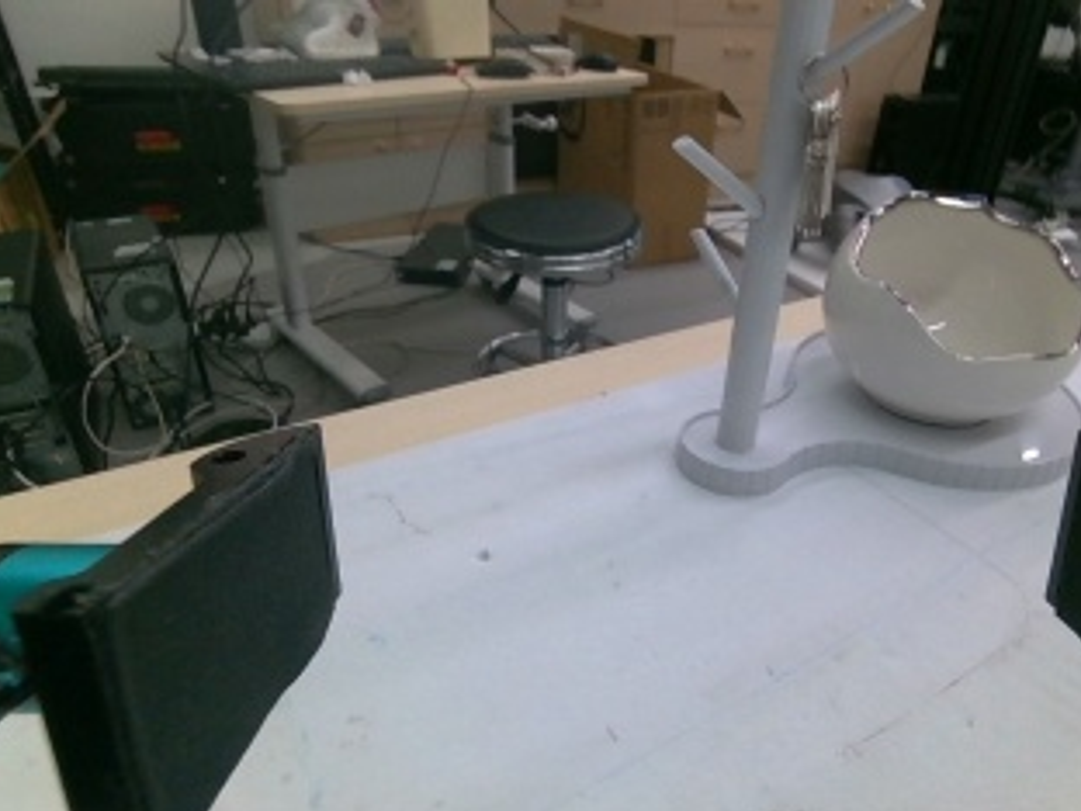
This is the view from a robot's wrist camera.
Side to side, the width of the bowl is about 126 mm.
